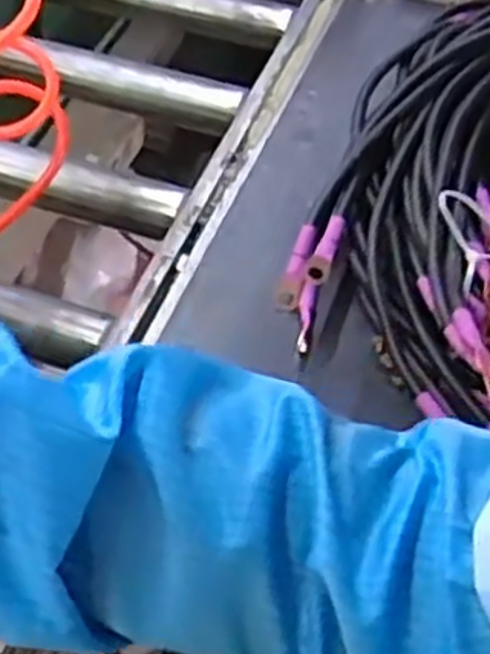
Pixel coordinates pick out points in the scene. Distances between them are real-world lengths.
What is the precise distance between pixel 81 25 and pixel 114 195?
1.090ft

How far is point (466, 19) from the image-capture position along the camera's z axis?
2.913ft

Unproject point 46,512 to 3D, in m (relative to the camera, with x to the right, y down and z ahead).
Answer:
(-0.064, 0.060, 0.313)

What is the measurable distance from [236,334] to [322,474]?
32.3cm

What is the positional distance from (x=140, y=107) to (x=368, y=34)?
225 millimetres

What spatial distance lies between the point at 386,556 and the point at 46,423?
12.8 centimetres

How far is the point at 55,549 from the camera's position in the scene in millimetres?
313

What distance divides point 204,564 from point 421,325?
0.360 metres

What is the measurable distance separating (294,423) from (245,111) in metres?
0.530

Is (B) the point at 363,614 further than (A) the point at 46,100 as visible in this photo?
No

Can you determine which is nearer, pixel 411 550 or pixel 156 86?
pixel 411 550

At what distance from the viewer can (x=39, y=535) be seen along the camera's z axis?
12.35 inches

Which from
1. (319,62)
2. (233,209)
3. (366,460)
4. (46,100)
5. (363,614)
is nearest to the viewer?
(363,614)

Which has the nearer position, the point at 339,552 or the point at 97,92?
the point at 339,552

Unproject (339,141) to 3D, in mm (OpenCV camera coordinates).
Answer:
(78, -154, 798)

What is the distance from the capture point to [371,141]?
701 mm

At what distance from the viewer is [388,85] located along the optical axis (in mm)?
805

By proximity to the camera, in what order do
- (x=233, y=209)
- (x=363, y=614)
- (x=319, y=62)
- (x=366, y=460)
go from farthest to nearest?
(x=319, y=62)
(x=233, y=209)
(x=366, y=460)
(x=363, y=614)

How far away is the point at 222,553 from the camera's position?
341mm

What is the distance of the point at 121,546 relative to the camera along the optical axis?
34.1cm

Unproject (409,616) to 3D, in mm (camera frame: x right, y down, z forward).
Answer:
(58, 102, 351)

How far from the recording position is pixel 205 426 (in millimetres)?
364

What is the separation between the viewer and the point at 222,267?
700 mm
